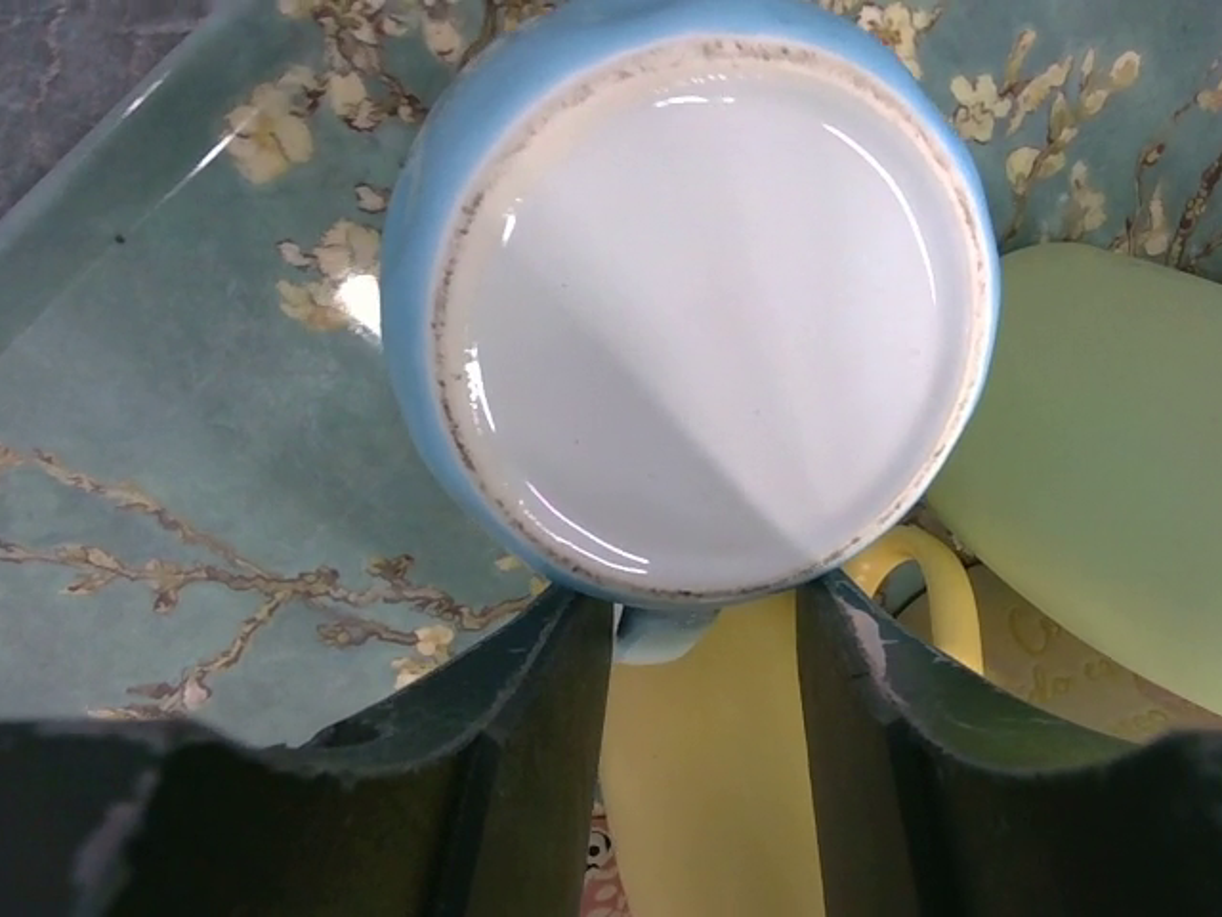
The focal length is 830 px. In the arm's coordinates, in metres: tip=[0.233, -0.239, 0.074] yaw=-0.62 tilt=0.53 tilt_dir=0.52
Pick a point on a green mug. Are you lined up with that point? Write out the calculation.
Green mug: pixel (1219, 488)
Spot straight below the gripper: (645, 444)
Error right in the image ~ 0.080 m
Error up in the image ~ 0.019 m (measured parallel to the ground, though from here the point appears below the landing spot)
Image right, in the arm's axes = (cos(yaw), sin(yaw)) = (cos(-0.62), sin(-0.62)) = (0.814, -0.581)
Image up, in the arm's axes = (-sin(yaw), cos(yaw)) = (0.581, 0.814)
Move = error right * image right + error up * image up = 0.080 * (0.814, -0.581) + 0.019 * (0.581, 0.814) = (0.076, -0.031) m
Goal = tip + move = (0.233, -0.239) + (0.076, -0.031) = (0.309, -0.270) m
Distance to move = sqrt(0.076**2 + (-0.031)**2) = 0.082 m
Lined up (within 0.02 m)? 0.082 >= 0.02, so no
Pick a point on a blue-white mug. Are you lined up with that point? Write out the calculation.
Blue-white mug: pixel (690, 247)
Spot straight below the gripper: (645, 444)
Error right in the image ~ -0.009 m (measured parallel to the ground, though from here the point appears right of the landing spot)
Error up in the image ~ 0.061 m
Image right, in the arm's axes = (cos(yaw), sin(yaw)) = (cos(-0.62), sin(-0.62)) = (0.814, -0.581)
Image up, in the arm's axes = (-sin(yaw), cos(yaw)) = (0.581, 0.814)
Move = error right * image right + error up * image up = -0.009 * (0.814, -0.581) + 0.061 * (0.581, 0.814) = (0.028, 0.055) m
Goal = tip + move = (0.233, -0.239) + (0.028, 0.055) = (0.261, -0.184) m
Distance to move = sqrt(0.028**2 + 0.055**2) = 0.062 m
Lined up (within 0.02 m)? 0.062 >= 0.02, so no
